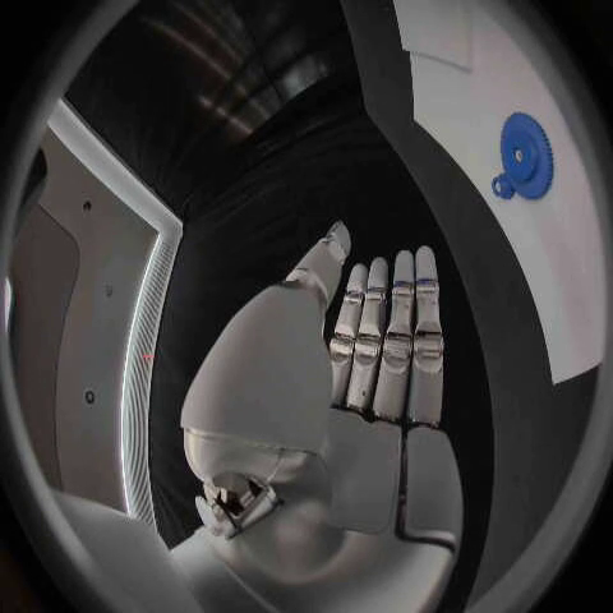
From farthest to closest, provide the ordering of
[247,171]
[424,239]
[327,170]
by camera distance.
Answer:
[247,171], [327,170], [424,239]

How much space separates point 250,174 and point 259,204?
364mm

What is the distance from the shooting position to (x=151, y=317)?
42.61 inches

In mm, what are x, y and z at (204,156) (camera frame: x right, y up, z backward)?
(-807, 941, -1023)

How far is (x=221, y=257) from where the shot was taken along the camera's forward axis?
0.993 m

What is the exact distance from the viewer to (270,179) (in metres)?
1.001

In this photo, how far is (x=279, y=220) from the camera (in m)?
0.866

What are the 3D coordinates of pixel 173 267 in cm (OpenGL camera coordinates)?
(-124.8, 29.3, -130.6)

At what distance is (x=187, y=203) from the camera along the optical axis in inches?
51.95

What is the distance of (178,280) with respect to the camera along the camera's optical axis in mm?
1194

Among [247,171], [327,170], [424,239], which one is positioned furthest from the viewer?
[247,171]

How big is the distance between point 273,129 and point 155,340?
158.3 cm

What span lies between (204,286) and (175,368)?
498 mm

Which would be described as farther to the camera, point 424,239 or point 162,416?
point 162,416

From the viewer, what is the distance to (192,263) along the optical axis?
1146mm

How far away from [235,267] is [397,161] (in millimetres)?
957

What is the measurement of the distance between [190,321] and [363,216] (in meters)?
1.105

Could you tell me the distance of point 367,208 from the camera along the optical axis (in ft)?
2.254

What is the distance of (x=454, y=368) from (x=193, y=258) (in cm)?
158.4

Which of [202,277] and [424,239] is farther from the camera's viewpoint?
[202,277]

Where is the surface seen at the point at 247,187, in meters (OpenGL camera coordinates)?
(-0.439, 0.688, -1.090)

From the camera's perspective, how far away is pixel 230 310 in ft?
2.757
